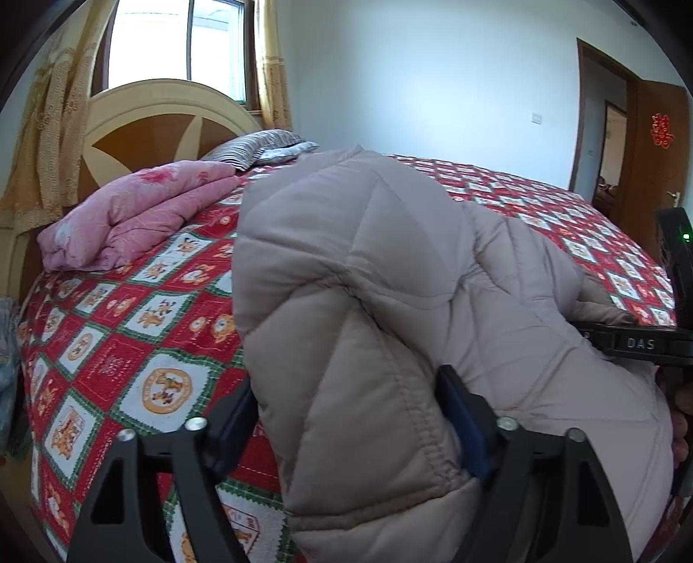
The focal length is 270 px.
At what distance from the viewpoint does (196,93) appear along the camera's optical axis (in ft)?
2.752

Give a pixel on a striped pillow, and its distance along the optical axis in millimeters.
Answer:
[256, 147], 1025 millimeters

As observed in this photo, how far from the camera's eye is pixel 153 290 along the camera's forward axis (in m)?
0.307

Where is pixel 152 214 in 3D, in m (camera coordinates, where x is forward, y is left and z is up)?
(0.423, 0.409, 0.174)

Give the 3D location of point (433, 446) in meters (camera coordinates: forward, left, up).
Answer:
(0.070, -0.026, -0.045)

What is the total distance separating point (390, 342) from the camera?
3.46 inches

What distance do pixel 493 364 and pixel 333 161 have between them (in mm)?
126

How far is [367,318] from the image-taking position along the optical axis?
0.292ft

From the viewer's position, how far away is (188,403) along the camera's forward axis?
0.580 feet

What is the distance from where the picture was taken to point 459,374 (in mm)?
99

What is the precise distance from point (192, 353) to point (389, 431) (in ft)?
0.719

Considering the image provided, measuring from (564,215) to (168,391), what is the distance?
101.4cm

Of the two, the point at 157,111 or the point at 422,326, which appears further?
the point at 157,111

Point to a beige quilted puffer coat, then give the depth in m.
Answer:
(390, 282), 0.097 m

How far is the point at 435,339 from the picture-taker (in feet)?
0.325

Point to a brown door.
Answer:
[658,160]

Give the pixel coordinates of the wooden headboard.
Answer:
[143,130]

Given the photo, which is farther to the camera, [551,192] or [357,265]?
[551,192]

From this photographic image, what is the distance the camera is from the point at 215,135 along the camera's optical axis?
42.70 inches

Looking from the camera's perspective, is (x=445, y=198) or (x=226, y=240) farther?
(x=226, y=240)

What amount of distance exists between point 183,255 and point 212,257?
0.068 meters

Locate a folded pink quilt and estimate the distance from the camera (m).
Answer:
(134, 212), 0.393 m
